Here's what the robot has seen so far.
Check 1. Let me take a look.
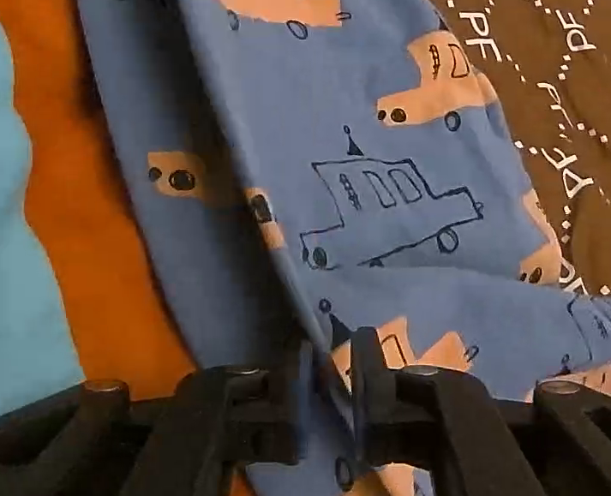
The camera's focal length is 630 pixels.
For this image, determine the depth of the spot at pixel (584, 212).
0.316 m
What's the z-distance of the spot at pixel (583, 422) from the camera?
0.078 m
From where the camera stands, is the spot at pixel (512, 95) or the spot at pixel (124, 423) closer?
the spot at pixel (124, 423)
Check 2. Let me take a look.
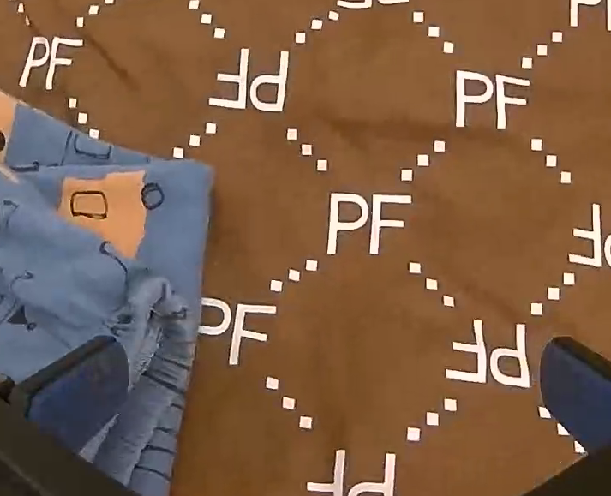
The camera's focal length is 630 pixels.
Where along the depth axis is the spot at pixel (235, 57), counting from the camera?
0.263 m
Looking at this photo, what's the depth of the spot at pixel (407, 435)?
0.215 m
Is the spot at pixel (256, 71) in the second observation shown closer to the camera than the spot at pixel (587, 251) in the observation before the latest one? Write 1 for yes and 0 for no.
1
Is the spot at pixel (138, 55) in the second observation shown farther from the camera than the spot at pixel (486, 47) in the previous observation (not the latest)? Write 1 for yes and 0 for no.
0
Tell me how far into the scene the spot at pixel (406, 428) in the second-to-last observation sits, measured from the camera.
0.091 m
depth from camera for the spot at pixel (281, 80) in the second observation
0.263 m
